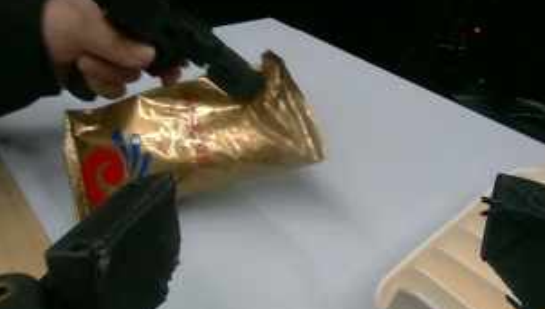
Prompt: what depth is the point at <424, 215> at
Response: 342 mm

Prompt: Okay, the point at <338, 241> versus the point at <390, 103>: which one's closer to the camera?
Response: the point at <338, 241>

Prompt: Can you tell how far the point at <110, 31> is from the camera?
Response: 280 mm

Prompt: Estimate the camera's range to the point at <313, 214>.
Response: 337 mm

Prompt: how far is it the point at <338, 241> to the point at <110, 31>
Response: 228 mm

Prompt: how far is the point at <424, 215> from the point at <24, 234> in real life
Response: 335 mm

